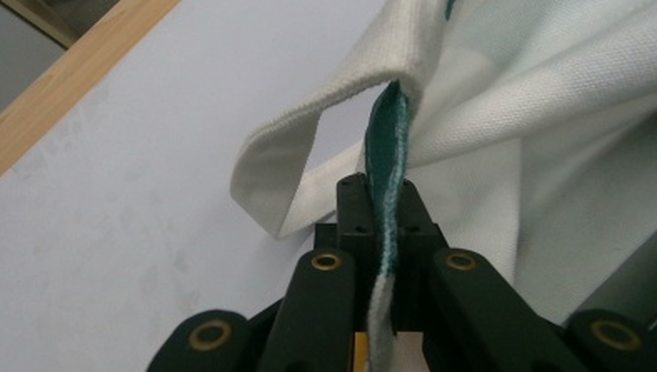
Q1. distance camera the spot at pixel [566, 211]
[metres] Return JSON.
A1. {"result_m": 0.150}

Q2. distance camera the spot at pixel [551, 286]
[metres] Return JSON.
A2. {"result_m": 0.143}

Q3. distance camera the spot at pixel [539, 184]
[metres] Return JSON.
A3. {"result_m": 0.153}

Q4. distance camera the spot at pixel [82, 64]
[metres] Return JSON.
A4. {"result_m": 0.304}

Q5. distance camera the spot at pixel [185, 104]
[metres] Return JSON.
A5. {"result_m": 0.232}

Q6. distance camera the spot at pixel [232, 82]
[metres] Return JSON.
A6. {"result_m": 0.227}

